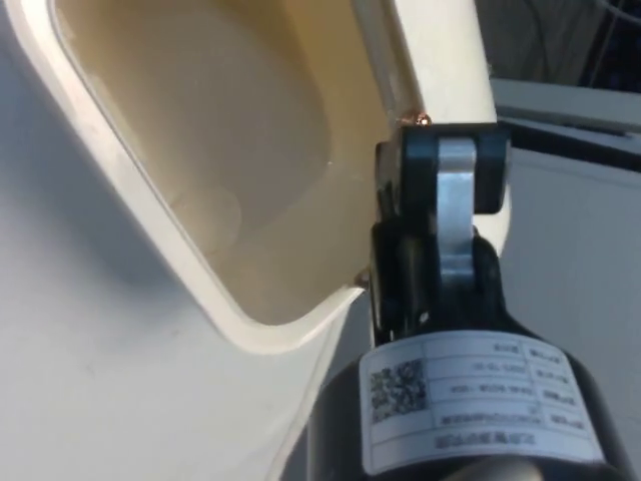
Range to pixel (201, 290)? 0.406m.
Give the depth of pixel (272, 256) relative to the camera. 0.560m.
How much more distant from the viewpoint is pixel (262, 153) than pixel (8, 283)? 0.113m.
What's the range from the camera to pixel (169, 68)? 0.491m.
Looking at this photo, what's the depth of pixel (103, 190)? 0.479m.
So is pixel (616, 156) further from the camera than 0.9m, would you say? Yes.
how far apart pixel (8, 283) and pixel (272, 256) 0.215m.
